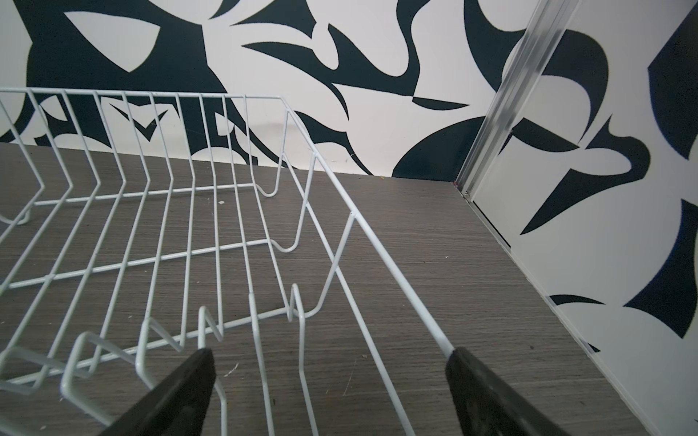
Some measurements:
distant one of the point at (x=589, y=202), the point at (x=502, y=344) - The point at (x=589, y=202).
